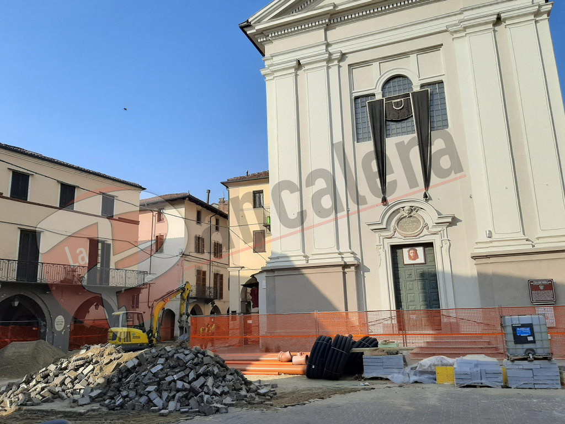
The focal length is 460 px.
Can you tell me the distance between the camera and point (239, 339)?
14.7 m

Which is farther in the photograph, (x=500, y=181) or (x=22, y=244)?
(x=22, y=244)

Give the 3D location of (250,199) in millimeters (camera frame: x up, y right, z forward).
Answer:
(880, -2152, 30984)

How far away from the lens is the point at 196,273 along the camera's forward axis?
33.9 metres

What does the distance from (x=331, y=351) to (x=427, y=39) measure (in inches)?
455

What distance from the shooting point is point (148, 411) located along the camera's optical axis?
8086 mm

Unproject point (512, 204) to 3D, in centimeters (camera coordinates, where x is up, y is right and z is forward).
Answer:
(23, 706, 1403)

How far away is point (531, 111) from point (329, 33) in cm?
779

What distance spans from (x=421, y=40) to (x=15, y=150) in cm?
1924

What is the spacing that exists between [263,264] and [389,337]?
16.6 meters

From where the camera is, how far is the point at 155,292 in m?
32.8

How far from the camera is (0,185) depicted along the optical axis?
21.8 meters

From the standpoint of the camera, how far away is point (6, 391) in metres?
10.5

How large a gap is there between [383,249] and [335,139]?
4.38 metres

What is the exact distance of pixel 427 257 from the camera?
15.1m

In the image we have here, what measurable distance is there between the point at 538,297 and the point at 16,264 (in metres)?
21.9

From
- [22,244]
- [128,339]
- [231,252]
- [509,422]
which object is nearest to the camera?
[509,422]

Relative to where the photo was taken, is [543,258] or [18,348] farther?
[18,348]

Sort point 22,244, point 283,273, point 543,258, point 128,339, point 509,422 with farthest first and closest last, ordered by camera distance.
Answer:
point 22,244, point 128,339, point 283,273, point 543,258, point 509,422

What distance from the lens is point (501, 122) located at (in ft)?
48.2

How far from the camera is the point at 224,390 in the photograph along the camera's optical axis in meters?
8.70

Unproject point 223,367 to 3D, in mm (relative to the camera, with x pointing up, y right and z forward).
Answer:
(-3378, -1285, 9898)

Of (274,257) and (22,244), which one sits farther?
(22,244)
